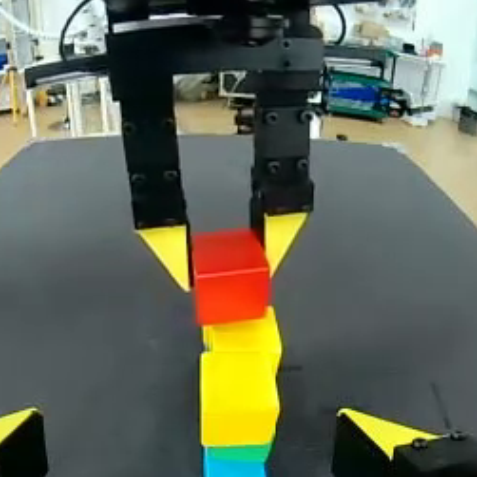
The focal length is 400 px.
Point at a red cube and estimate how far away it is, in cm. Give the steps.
Position in the image: (232, 284)
Opposite edges: (225, 233), (235, 319)
Size in pixels = √((235 - 225)² + (319 - 233)²) = 87 px
Real size ≈ 4.0 cm
Depth = focal length · real size / size in pixels = 400 · 4.0 / 87 = 18.4 cm
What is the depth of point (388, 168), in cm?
57.2
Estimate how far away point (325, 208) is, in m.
0.462
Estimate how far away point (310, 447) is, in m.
0.220
